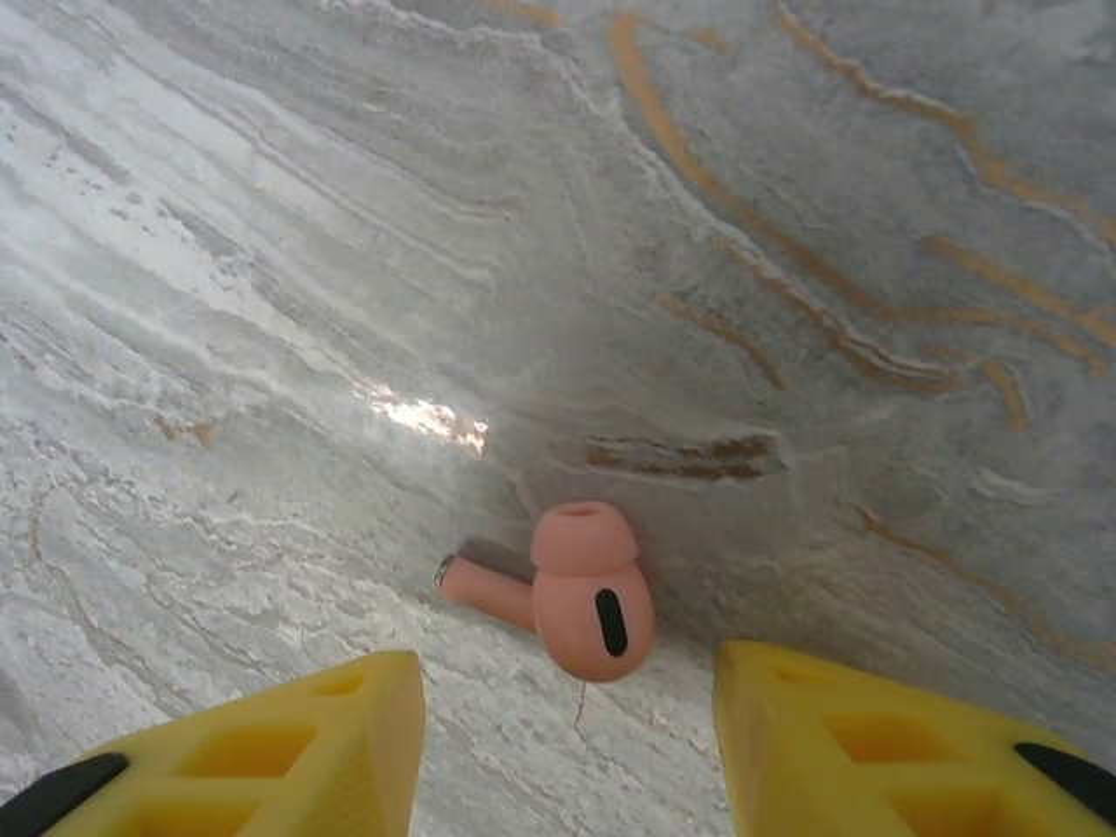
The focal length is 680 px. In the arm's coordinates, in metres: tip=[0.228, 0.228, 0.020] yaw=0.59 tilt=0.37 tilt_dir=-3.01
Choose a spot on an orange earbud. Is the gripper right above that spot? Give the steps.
Orange earbud: at (586, 600)
Going straight down, the gripper lands at: (583, 647)
Error right in the image ≈ 0.004 m
Error up in the image ≈ 0.017 m
Image right, in the arm's axes = (cos(yaw), sin(yaw)) = (cos(0.59), sin(0.59)) = (0.831, 0.556)
Image up, in the arm's axes = (-sin(yaw), cos(yaw)) = (-0.556, 0.831)
Move = error right × image right + error up × image up = 0.004 × (0.831, 0.556) + 0.017 × (-0.556, 0.831) = (-0.006, 0.016) m
Target = tip + move = (0.228, 0.228) + (-0.006, 0.016) = (0.222, 0.244) m
Length of the move = √((-0.006)² + 0.016²) = 0.017 m
Lined up (within 0.02 m)? 0.017 < 0.02, so yes
